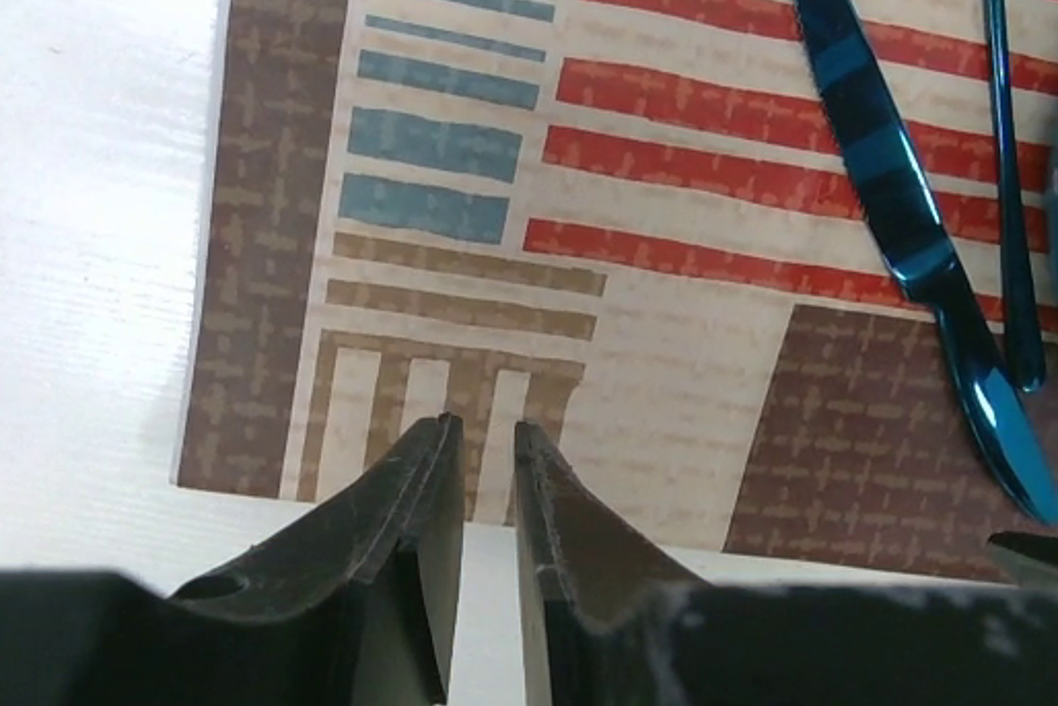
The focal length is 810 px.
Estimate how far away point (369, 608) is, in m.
0.072
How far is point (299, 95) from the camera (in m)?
0.209
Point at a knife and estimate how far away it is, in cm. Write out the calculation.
Position in the image: (884, 171)
Edge pixels: (873, 233), (936, 207)
Span in pixels = sqrt((936 - 873)^2 + (233 - 207)^2) = 68 px
True span ≈ 1.9 cm
Distance from the camera = focal length * true span / span in pixels = 810 * 1.9 / 68 = 22.6 cm
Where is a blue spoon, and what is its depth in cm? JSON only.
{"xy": [1026, 361], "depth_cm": 25.4}
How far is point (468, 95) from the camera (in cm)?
21.3
